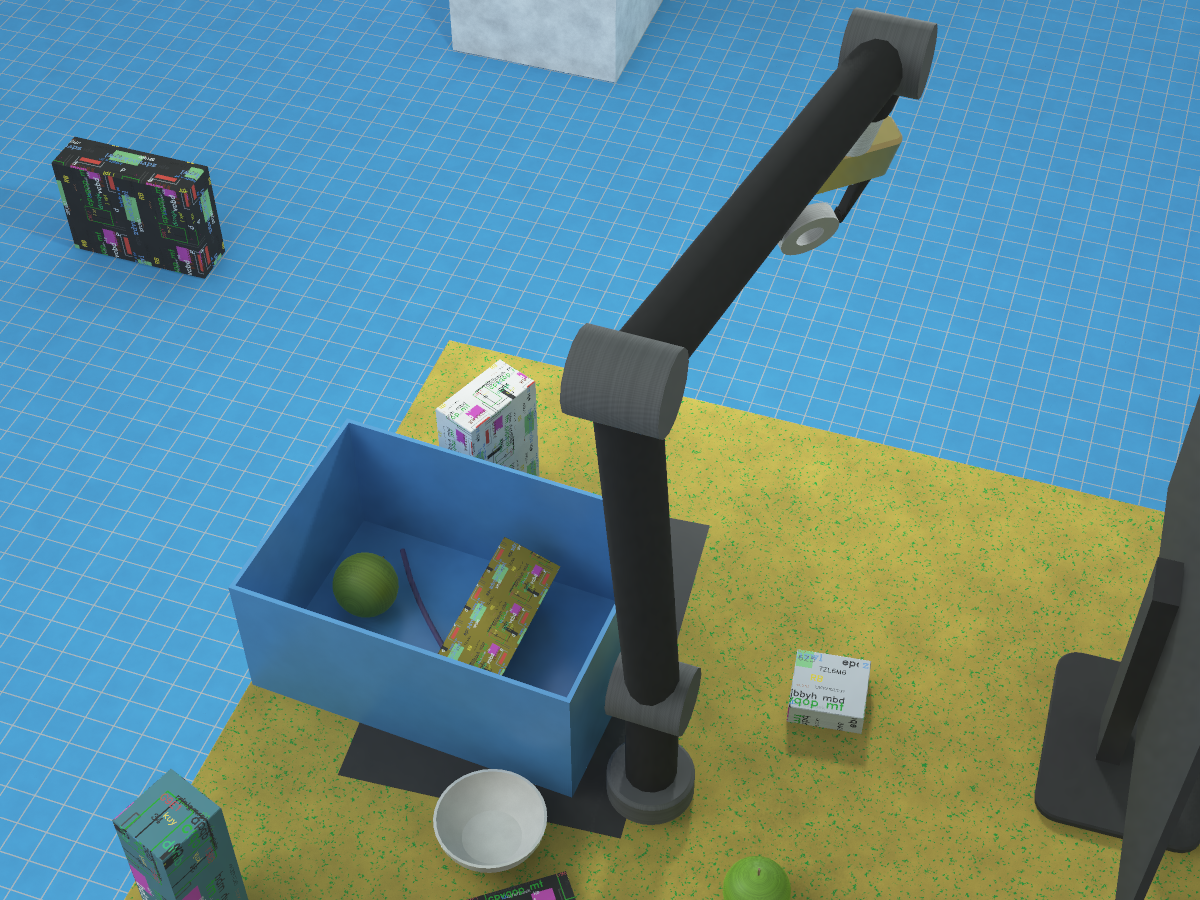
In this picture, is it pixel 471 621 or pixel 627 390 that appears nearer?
pixel 627 390

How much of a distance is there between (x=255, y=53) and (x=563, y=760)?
2743 millimetres

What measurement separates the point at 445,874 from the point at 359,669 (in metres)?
0.226

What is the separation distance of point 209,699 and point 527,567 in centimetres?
114.4

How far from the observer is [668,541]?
58.65 inches

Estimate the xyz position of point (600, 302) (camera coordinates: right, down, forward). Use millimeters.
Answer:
(1, -293, 3570)

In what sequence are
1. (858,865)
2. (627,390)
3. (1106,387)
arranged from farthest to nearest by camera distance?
(1106,387), (858,865), (627,390)

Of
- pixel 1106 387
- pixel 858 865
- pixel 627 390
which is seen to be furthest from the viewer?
pixel 1106 387

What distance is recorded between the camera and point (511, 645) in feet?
6.244

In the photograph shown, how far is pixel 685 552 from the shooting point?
2.093 meters

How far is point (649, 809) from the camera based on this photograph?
1822 mm

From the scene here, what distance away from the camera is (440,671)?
5.893 feet

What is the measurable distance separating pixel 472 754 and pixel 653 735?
0.757 feet

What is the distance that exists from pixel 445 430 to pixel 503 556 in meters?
0.174

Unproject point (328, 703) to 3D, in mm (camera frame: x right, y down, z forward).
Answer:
(-292, 272, 1931)

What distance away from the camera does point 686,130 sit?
155.48 inches

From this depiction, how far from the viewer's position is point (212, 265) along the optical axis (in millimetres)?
3634

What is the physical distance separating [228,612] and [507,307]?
2.891 feet

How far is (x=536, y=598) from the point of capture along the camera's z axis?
6.379 ft

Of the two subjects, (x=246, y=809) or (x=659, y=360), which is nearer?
(x=659, y=360)

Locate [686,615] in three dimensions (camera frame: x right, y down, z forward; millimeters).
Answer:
(98, 187, 2031)

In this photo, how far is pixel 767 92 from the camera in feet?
13.265

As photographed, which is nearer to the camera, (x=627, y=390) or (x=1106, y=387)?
(x=627, y=390)
